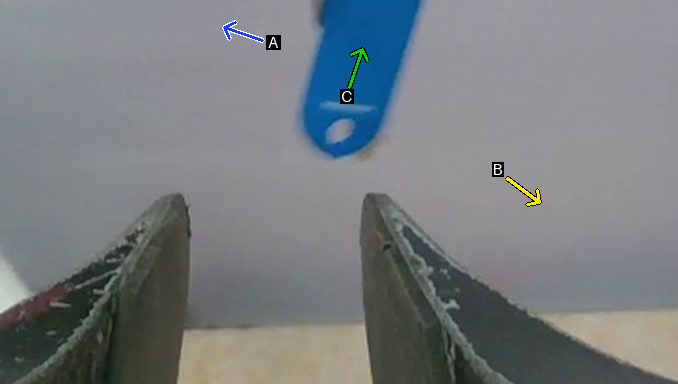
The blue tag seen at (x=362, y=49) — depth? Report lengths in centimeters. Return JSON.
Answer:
{"answer_cm": 17.3}
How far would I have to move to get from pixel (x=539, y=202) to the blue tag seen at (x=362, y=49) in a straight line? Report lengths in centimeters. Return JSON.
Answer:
{"answer_cm": 68.9}
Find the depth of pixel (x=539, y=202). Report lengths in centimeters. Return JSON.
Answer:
{"answer_cm": 83.3}
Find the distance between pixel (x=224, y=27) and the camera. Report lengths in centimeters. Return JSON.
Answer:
{"answer_cm": 68.2}
